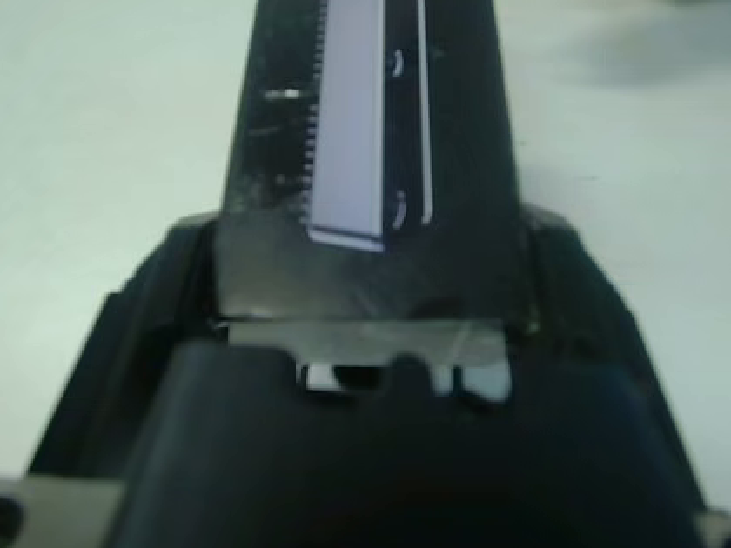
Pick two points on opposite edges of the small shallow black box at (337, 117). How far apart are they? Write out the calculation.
True span ≈ 5.3 cm
Opposite edges: (239, 117), (507, 117)
Apparent span = 507 − 239 = 268 px
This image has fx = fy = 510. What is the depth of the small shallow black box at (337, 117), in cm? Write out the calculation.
Depth = focal length × true span ÷ apparent span = 510 × 5.3 ÷ 268 = 10.1 cm
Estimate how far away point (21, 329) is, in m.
0.18
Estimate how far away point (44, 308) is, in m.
0.18
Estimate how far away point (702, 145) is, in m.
0.22
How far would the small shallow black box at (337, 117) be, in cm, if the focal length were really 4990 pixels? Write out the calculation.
Depth = focal length × true span ÷ apparent span = 4990 × 5.3 ÷ 268 = 98.7 cm
